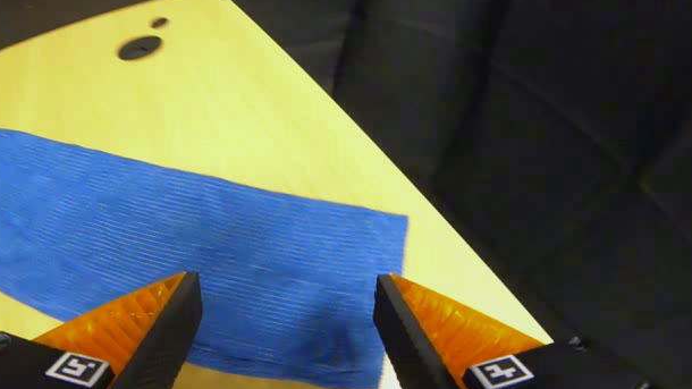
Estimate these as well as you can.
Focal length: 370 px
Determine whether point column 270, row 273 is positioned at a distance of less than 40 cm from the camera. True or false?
True.
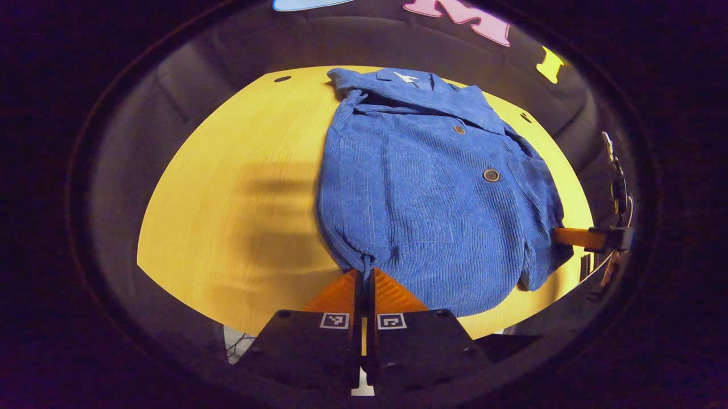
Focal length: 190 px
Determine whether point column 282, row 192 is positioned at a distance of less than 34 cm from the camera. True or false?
True.
